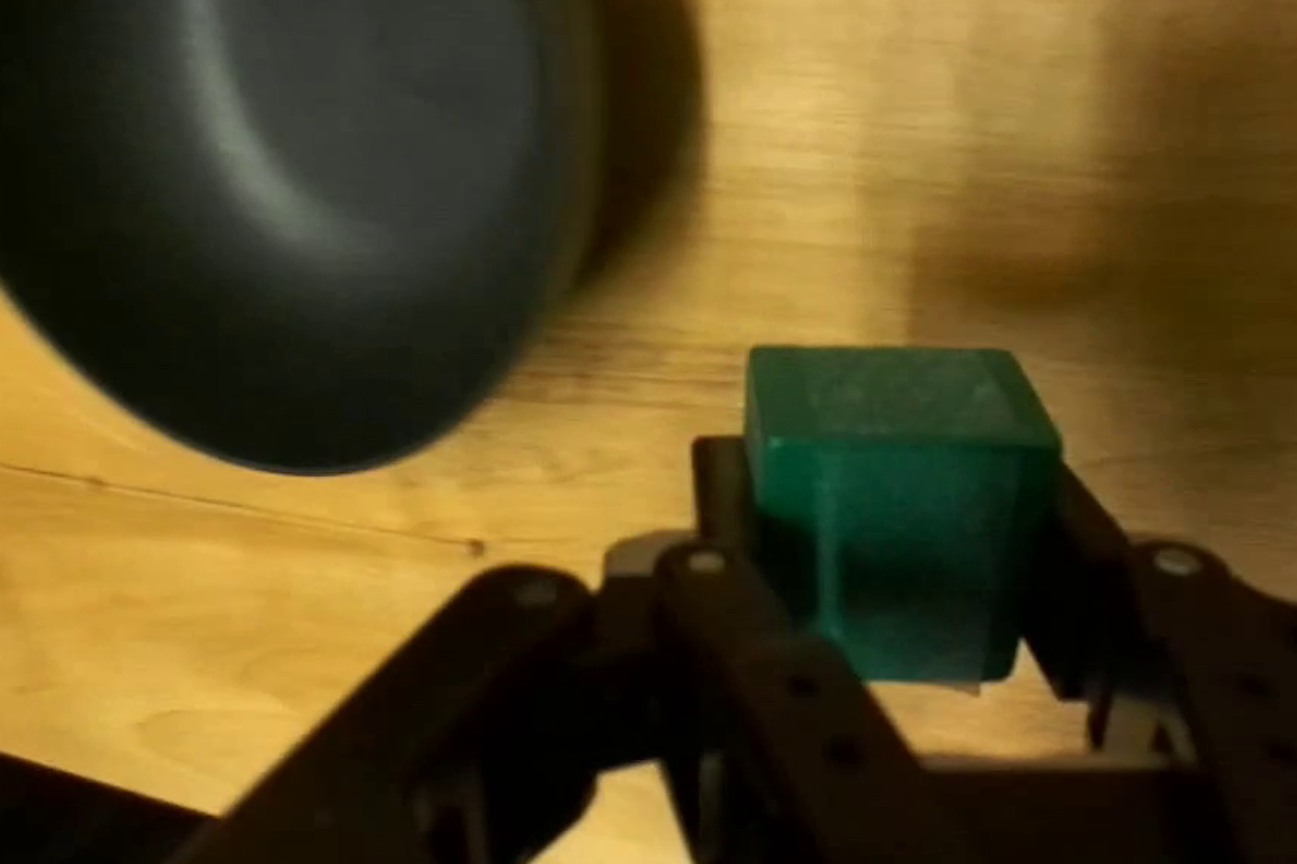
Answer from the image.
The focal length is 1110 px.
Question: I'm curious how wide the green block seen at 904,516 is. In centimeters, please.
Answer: 3.8 cm.

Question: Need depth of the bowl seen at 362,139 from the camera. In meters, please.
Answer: 0.299 m.

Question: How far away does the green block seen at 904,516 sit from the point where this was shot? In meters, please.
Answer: 0.142 m.

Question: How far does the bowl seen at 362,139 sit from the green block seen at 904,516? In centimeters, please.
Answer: 21.6 cm.

